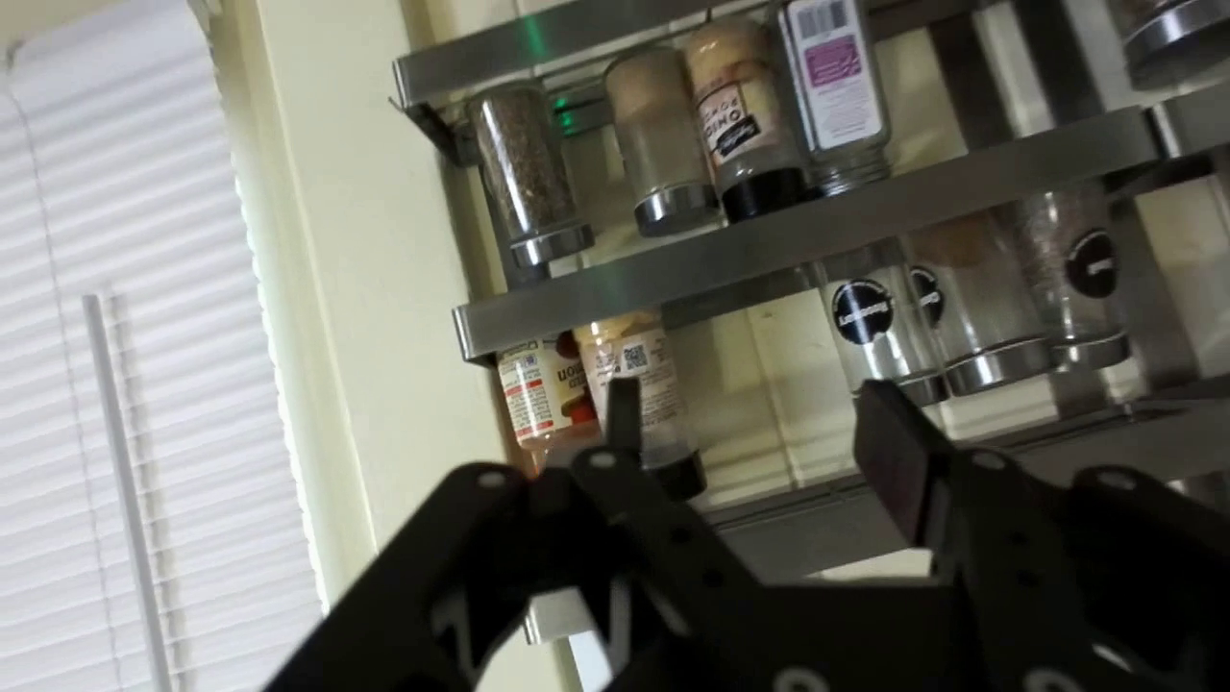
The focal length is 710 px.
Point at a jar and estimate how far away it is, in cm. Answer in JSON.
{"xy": [549, 232], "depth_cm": 36.1}
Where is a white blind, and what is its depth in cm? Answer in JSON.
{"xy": [121, 219], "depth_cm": 53.1}
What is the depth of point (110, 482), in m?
0.514
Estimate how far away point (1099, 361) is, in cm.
32.0
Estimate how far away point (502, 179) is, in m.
0.361
